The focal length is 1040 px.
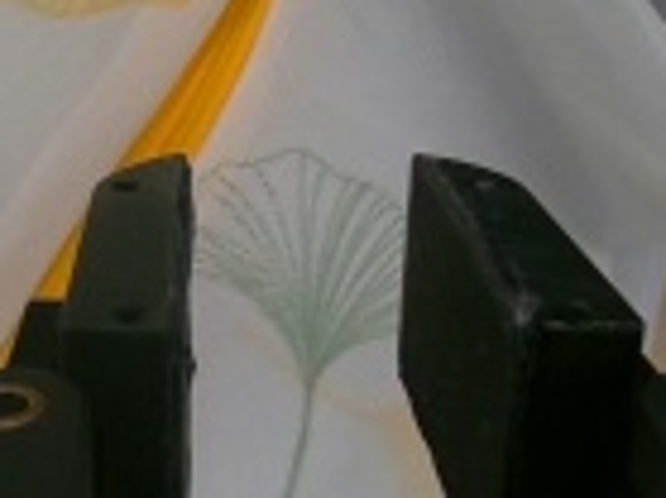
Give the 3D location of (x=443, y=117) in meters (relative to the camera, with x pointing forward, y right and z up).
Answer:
(0.209, 0.021, 0.026)

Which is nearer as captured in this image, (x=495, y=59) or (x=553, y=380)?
(x=553, y=380)

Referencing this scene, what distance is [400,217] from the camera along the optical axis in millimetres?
197

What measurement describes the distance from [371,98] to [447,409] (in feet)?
0.375

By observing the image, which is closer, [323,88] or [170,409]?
[170,409]

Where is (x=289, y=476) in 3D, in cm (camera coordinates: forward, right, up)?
(16.6, -0.7, -3.6)

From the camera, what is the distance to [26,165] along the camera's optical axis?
16.5 cm

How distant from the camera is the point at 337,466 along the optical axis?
0.171m

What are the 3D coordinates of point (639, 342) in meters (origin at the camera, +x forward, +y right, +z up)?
(0.082, 0.023, -0.007)

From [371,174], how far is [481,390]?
112mm

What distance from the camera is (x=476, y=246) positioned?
0.093m

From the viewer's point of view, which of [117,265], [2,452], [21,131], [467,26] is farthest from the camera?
[467,26]

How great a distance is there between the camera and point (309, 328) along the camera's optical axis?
17.9 centimetres

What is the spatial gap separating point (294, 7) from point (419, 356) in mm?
106

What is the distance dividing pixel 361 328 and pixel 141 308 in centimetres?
10.7

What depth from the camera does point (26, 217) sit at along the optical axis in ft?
0.532

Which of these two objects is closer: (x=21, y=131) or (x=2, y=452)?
(x=2, y=452)

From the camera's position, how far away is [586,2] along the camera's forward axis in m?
0.199

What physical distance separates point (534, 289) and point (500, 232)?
11 mm

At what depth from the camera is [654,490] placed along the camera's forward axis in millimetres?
74

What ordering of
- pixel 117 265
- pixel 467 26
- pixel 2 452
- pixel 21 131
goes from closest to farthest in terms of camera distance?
1. pixel 2 452
2. pixel 117 265
3. pixel 21 131
4. pixel 467 26

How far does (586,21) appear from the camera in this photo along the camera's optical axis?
201 mm
